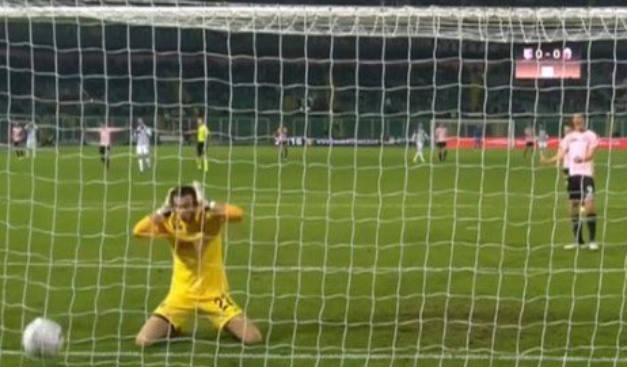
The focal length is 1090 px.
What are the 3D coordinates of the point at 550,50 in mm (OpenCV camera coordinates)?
(3683, -2059, 16763)

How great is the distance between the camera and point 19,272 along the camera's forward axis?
488 inches

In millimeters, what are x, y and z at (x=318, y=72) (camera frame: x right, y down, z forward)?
(188, -4336, 42629)

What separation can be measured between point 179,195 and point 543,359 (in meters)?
2.93

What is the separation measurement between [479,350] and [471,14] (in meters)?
2.59

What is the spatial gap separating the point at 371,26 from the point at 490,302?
3.10 metres

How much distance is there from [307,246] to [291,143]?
40.1 feet

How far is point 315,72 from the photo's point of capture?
140 ft

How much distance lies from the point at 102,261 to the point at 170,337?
5040 millimetres

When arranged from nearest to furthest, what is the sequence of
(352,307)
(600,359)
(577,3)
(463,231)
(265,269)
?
(600,359) → (352,307) → (265,269) → (463,231) → (577,3)

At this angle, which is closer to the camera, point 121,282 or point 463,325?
point 463,325

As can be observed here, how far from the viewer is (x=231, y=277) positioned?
12.2m

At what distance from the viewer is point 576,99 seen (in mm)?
46154

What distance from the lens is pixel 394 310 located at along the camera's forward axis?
393 inches

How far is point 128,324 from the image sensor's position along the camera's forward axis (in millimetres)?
9289

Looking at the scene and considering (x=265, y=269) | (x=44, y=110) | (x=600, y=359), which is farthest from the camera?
(x=44, y=110)

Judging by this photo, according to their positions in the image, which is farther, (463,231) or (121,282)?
(463,231)

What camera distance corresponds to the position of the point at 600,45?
120 feet

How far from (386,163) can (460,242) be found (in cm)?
1871

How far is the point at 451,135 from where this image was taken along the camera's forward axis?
35.6 meters

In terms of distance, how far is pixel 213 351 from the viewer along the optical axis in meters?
8.18

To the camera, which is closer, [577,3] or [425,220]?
[425,220]

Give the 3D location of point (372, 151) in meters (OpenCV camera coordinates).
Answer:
(1.55, -0.84, 28.50)
